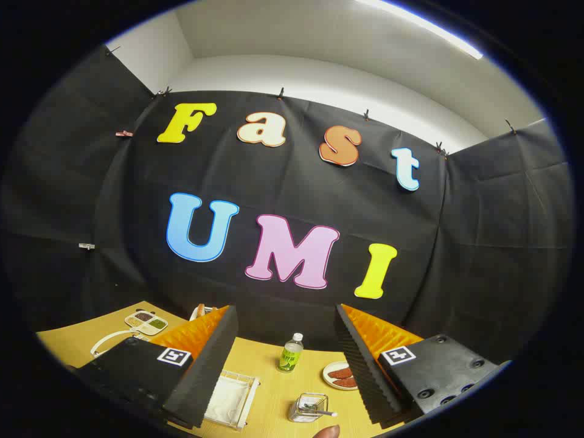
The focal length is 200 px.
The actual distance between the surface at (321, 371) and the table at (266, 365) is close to 20.9cm.
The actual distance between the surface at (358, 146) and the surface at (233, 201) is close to 67.5cm.
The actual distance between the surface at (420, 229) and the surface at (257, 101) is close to 117.5cm.
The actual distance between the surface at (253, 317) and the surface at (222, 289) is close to 20.2cm.
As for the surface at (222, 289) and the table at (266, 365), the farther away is the surface at (222, 289).
